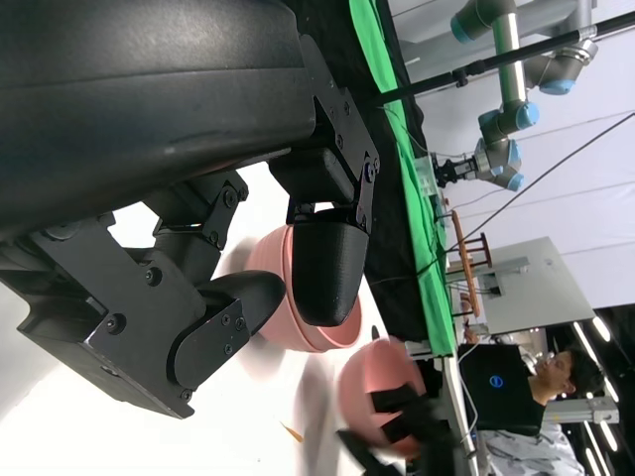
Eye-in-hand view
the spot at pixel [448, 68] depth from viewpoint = 210.5 centimeters
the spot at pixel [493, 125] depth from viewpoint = 139.0 centimeters
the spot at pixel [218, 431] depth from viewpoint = 27.8 centimeters
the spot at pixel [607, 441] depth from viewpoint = 370.3 centimeters
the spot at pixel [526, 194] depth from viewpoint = 243.1 centimeters
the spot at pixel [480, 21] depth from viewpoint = 159.3 centimeters
